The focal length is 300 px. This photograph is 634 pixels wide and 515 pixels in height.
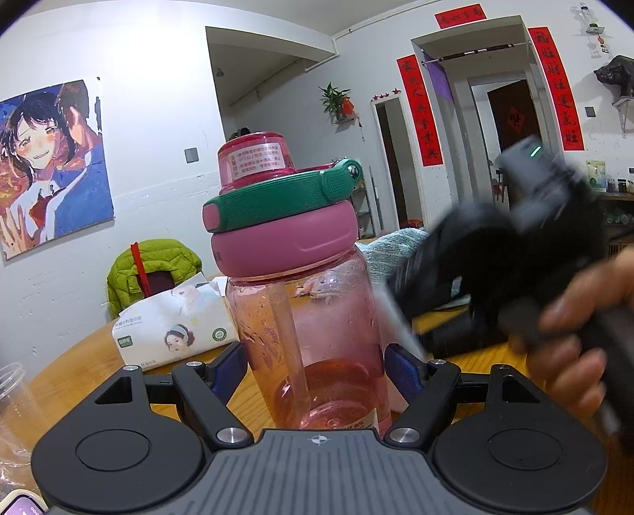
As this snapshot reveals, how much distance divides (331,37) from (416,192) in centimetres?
205.4

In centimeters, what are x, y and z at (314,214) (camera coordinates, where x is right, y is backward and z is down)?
(-0.2, -10.2, -2.2)

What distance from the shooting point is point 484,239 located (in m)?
0.118

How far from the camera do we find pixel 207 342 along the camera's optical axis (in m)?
0.345

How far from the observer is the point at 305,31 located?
222.9cm

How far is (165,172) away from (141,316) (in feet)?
4.905

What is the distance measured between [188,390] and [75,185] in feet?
5.463

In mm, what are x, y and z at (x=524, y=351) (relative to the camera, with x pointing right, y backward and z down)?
(108, -125, 39)

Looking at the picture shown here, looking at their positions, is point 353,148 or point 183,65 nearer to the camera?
point 183,65

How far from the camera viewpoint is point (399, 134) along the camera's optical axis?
8.594ft

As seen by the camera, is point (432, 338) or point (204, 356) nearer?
point (432, 338)

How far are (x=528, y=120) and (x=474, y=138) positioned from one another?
92.7 centimetres

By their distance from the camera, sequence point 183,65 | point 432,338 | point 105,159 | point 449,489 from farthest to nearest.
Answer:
point 183,65
point 105,159
point 432,338
point 449,489

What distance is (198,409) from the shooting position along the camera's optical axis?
0.070 meters

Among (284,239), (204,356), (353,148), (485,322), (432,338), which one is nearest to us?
(284,239)

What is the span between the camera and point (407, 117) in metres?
2.453

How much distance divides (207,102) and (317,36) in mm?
1726

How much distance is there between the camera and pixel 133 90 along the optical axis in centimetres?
122.6

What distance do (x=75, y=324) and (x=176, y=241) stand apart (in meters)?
0.730

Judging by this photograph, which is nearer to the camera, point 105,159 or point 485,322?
point 485,322

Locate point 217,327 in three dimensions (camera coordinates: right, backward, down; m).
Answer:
(-0.130, -0.352, 0.063)

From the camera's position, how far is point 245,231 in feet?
0.332

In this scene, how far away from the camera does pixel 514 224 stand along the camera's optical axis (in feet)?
0.379
